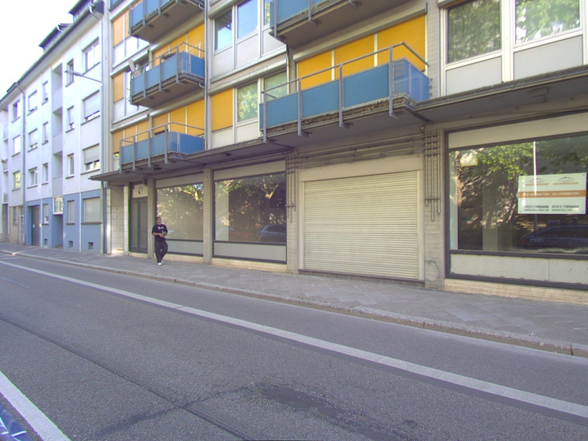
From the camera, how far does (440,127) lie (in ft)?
26.0

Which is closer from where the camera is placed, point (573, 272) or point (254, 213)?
point (573, 272)

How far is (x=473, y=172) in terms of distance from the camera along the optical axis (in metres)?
12.4

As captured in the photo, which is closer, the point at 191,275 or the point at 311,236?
the point at 311,236

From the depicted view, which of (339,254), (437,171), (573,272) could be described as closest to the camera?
(573,272)

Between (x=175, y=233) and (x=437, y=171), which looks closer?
(x=437, y=171)

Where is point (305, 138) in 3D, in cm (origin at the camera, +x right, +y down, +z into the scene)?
(29, -205, 942)

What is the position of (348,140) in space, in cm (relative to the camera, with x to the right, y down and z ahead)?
(139, -197, 939)

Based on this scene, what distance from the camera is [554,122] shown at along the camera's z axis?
6777 millimetres

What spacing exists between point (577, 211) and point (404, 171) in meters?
3.25

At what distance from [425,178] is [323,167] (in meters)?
2.82

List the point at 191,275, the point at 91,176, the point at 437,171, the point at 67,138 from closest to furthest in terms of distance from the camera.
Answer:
the point at 437,171 < the point at 191,275 < the point at 91,176 < the point at 67,138

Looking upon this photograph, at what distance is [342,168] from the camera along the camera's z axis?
9.56 m

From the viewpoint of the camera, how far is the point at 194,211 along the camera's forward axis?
677 inches

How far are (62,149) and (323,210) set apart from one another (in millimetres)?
20295

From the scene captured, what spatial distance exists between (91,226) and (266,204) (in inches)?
378

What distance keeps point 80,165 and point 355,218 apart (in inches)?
711

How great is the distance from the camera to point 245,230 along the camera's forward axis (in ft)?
64.6

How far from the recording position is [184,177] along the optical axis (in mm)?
14230

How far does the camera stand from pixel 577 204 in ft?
21.7

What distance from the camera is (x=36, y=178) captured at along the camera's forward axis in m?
27.0

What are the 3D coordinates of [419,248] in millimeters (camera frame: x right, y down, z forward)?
(2786, 601, 8292)

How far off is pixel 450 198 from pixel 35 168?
29.2 meters
